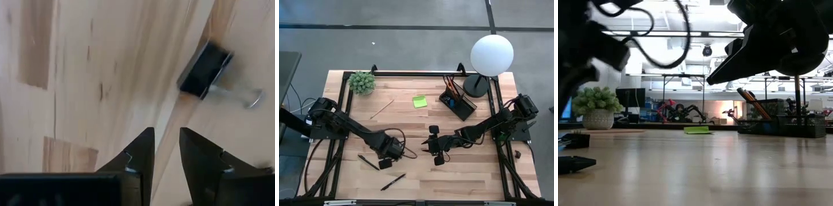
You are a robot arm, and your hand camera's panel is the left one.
Query: How far is the binder clip located at (205, 70) from me, looking through this camera, in m? Just the number.
Result: 0.121
Query: Could you estimate how far the spot at (35, 130) is from the camera, in m? Just the number.
Result: 0.155
Query: The spot at (162, 41) and the spot at (197, 125): which of them is farther from the lens?
Result: spot at (197, 125)
